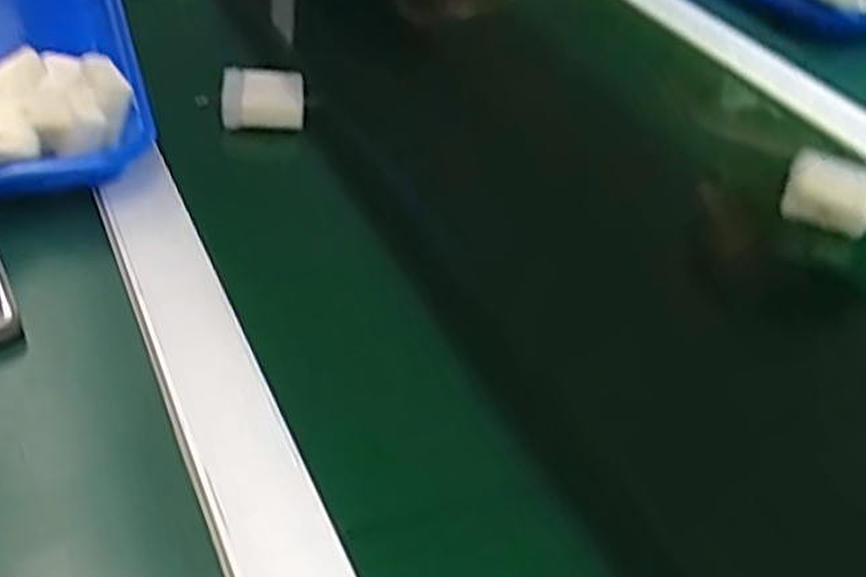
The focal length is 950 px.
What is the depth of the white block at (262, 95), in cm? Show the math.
Endpoints: (220, 99), (304, 99)
True span: about 5.0 cm
Apparent span = 304 - 220 = 84 px
Distance = focal length * true span / apparent span = 950 * 5.0 / 84 = 56.5 cm
